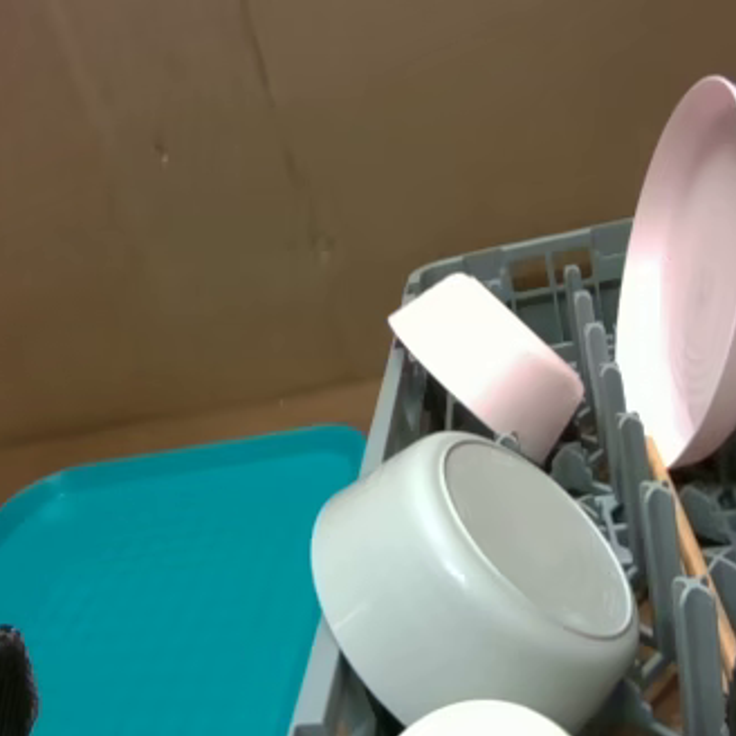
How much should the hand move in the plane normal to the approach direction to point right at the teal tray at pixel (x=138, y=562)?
To line the gripper up with the teal tray at pixel (x=138, y=562) in its own frame, it should move 6.3 in to the left and 8.8 in down.
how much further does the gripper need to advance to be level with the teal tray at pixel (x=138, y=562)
For the fingertips to be even with the teal tray, the arm must advance 12.6 in.
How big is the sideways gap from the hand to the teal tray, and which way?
The sideways correction needed to align the end effector with the teal tray is 6.3 in to the left.
